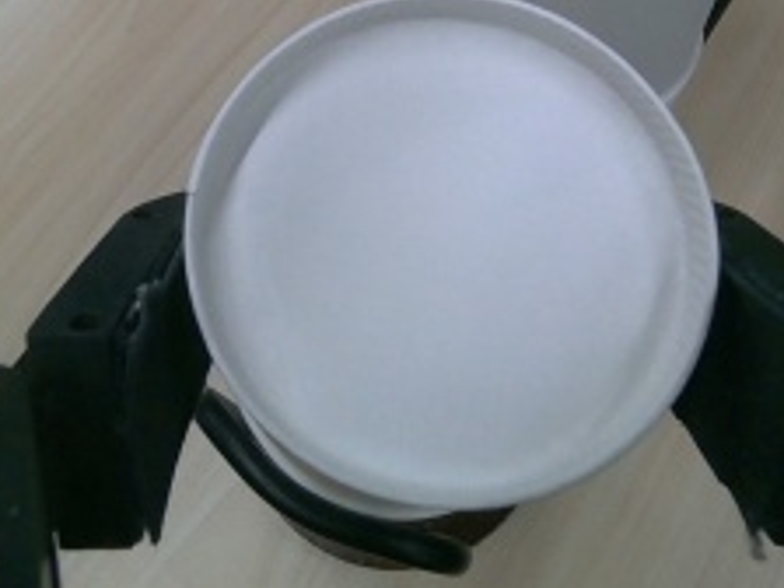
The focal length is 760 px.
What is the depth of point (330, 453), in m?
0.075
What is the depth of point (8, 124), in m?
0.337
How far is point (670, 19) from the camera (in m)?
0.173
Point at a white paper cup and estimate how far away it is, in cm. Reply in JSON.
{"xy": [453, 246], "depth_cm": 8.2}
